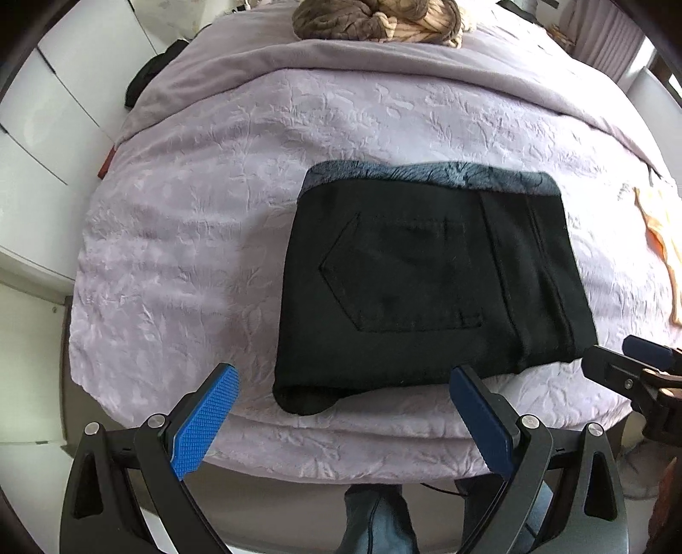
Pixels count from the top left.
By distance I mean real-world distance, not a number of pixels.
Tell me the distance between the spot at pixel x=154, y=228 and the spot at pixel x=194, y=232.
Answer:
Approx. 83 millimeters
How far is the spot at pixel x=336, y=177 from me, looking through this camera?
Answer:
Approx. 210 millimeters
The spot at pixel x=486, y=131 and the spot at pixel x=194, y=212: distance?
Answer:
Approx. 417 millimeters
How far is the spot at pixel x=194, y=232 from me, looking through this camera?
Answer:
Approx. 272 millimeters
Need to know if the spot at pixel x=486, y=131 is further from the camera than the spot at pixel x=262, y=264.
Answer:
Yes
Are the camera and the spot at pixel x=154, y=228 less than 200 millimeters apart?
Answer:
No
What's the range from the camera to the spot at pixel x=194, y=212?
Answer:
Approx. 281 millimeters
